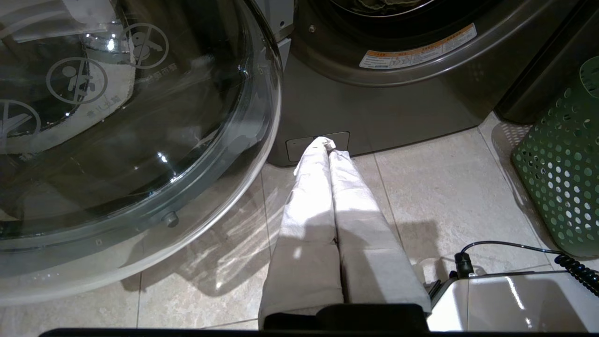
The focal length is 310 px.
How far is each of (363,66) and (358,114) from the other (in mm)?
119

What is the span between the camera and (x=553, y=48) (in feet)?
2.268

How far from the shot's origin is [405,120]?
768 mm

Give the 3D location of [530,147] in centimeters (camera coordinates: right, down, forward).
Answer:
(57.9, -6.0, 75.1)

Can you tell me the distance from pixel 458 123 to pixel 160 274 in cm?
90.0

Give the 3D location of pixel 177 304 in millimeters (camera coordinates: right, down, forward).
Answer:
(-295, 323, 728)

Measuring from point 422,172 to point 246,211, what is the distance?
1.654 feet

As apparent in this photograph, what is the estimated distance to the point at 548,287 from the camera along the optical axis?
47.5cm

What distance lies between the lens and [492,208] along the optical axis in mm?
797

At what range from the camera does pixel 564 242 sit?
702mm

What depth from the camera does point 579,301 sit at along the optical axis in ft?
1.524

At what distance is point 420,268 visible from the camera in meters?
0.736

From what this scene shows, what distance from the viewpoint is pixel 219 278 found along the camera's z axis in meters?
0.753

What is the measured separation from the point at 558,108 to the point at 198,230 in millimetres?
764

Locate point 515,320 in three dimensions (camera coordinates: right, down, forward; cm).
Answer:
(33.5, 23.2, 46.3)

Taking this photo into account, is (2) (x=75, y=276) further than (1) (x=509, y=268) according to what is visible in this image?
No

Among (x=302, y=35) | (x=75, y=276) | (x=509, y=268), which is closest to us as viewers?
(x=75, y=276)

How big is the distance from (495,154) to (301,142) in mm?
572

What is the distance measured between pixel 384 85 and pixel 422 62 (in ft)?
0.310

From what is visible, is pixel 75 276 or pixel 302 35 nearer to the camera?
pixel 75 276

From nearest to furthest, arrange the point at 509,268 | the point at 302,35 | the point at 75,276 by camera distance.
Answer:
1. the point at 75,276
2. the point at 302,35
3. the point at 509,268

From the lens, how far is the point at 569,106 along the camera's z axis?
24.29 inches

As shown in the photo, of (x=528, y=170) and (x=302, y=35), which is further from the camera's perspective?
(x=528, y=170)
